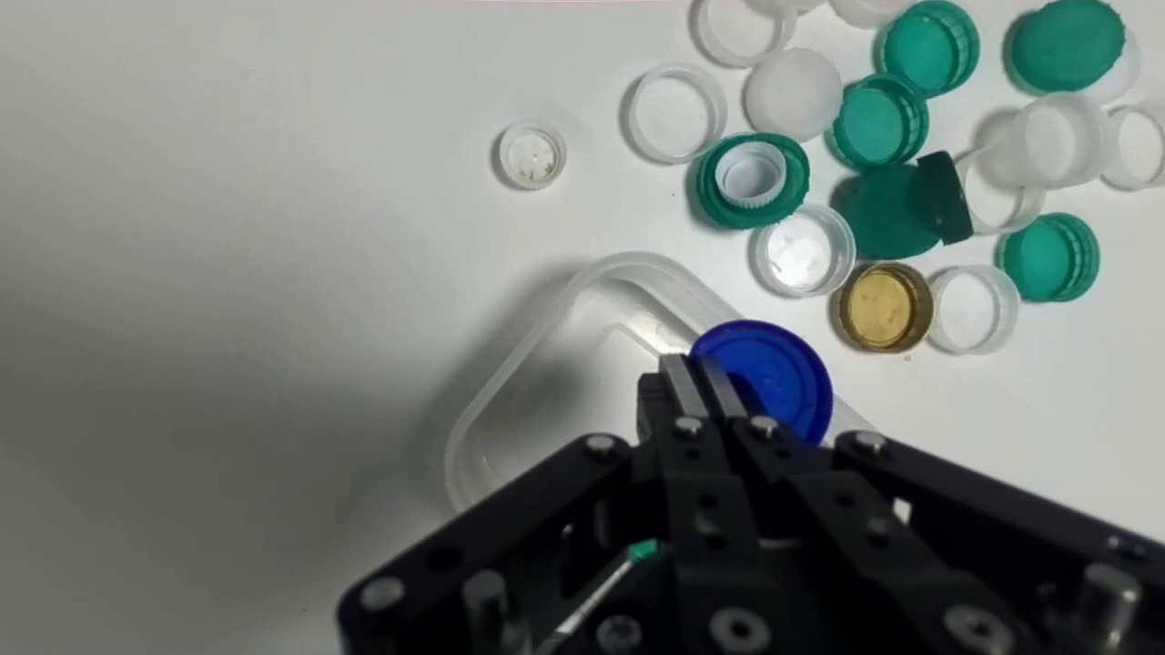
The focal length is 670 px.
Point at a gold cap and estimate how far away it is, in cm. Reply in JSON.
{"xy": [884, 308], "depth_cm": 28.9}
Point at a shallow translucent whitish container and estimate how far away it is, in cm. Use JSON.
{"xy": [563, 382], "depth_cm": 27.4}
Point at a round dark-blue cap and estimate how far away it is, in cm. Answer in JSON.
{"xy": [773, 373], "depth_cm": 17.3}
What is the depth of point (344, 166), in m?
0.264
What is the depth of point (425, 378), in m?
0.268
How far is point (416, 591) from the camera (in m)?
0.088
